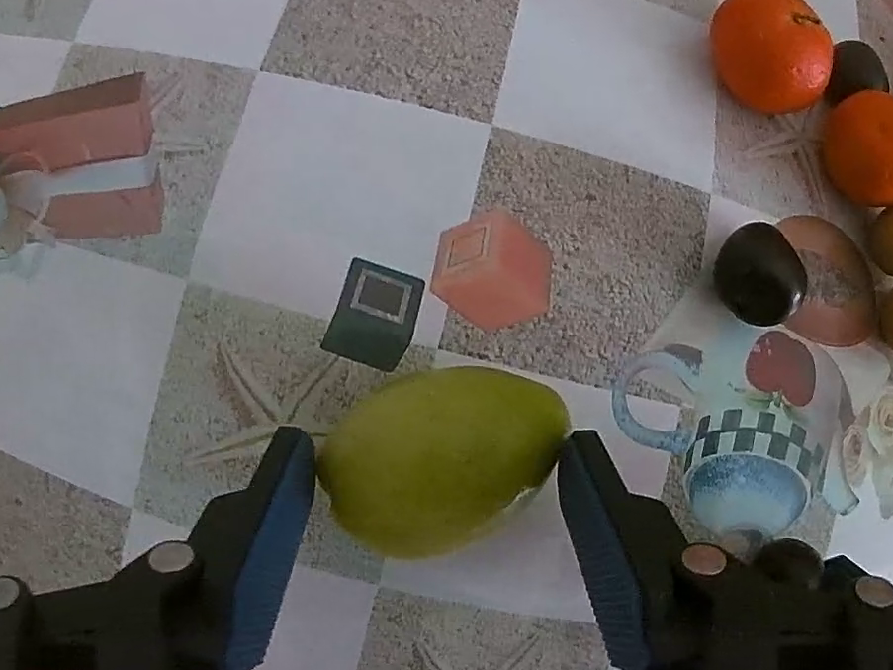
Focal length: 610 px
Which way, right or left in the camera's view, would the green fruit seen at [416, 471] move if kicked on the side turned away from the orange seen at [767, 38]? right
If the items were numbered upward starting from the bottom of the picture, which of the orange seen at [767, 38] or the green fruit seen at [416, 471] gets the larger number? the orange
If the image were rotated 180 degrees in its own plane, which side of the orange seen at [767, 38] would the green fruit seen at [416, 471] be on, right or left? right
